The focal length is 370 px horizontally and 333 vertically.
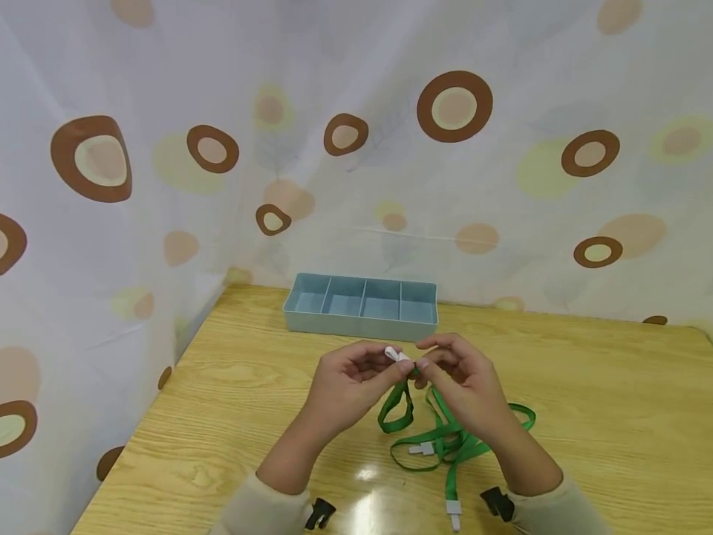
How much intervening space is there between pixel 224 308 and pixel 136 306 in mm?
267

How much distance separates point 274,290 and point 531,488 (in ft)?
2.03

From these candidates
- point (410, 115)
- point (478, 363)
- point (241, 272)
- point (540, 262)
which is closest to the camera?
point (478, 363)

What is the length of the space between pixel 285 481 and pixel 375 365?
0.16 m

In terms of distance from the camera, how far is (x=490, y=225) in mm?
621

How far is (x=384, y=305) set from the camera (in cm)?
77.2

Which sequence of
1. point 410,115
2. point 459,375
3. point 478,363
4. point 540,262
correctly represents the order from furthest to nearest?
point 540,262 → point 410,115 → point 459,375 → point 478,363

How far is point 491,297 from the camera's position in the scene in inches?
28.83

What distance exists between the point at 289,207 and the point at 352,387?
39.2 centimetres

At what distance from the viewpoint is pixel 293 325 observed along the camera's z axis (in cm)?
70.5

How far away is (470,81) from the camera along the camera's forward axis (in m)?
0.47

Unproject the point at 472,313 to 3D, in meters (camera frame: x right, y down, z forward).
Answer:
(0.238, 0.105, 0.747)

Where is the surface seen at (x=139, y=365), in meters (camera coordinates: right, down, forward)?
(-0.320, 0.160, 0.552)

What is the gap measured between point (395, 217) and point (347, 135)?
0.18 m

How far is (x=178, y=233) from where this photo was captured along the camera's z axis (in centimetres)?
60.9

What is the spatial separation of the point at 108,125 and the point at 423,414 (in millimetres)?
585

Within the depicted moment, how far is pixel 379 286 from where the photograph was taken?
755mm

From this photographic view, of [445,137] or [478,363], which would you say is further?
[445,137]

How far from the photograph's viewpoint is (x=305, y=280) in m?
0.78

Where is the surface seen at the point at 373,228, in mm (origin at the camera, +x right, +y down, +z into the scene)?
(31, -79, 667)

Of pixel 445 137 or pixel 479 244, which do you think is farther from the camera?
pixel 479 244

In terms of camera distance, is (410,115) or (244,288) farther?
(244,288)

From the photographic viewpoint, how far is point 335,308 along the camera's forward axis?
2.542 feet
